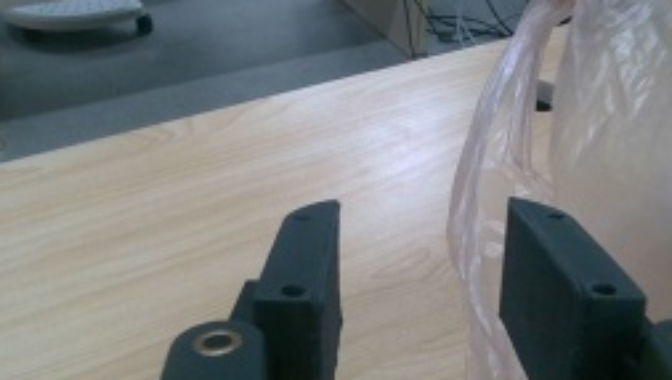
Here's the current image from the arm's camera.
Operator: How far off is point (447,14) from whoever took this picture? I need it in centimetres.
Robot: 186.1 centimetres
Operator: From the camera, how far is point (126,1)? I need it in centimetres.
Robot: 179.7 centimetres
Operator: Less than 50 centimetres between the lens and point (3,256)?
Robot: yes
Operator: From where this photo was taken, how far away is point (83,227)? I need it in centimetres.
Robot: 31.8 centimetres
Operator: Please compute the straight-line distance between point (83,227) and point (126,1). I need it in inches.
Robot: 65.7 inches
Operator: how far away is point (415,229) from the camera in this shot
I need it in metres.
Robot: 0.314 metres
